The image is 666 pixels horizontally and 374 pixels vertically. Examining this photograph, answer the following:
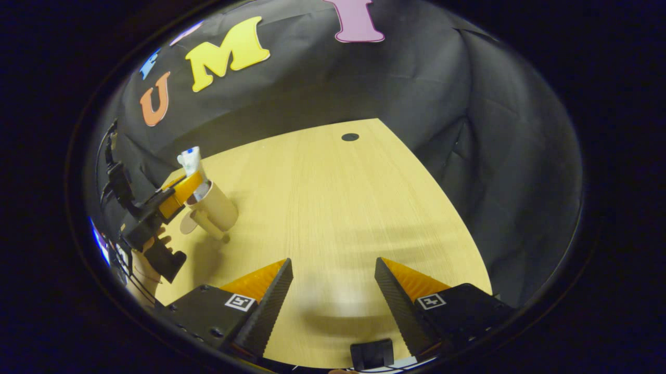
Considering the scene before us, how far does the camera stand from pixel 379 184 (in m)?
0.33

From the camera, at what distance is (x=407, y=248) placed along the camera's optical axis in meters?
0.23

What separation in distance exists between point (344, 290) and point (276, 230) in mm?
166

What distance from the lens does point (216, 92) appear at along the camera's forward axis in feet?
1.28

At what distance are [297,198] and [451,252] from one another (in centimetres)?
30.9

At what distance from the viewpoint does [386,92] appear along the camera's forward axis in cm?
46.8

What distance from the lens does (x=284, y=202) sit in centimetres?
33.2

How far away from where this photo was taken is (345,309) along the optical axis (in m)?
0.17

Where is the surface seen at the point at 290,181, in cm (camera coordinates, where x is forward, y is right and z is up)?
(37.9, -10.3, 2.7)

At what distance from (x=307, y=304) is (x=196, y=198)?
27.9cm

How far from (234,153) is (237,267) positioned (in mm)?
507

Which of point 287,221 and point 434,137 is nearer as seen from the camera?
point 287,221

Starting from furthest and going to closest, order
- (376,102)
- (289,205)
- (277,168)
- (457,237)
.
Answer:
(376,102), (277,168), (289,205), (457,237)

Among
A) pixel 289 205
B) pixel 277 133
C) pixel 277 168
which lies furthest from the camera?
pixel 277 133

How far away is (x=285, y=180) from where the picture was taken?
383 millimetres

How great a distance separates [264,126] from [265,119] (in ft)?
0.12

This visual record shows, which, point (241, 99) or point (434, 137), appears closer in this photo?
point (241, 99)

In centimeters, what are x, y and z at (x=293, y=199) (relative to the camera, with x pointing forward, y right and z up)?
(33.6, -8.4, -1.8)

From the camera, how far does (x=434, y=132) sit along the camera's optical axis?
1.763 ft

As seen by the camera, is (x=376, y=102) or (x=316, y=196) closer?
(x=316, y=196)

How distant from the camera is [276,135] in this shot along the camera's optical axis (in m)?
0.59

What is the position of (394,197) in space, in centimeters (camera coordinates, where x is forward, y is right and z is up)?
(30.2, 11.5, -1.2)

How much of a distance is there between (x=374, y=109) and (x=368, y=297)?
24.60 inches
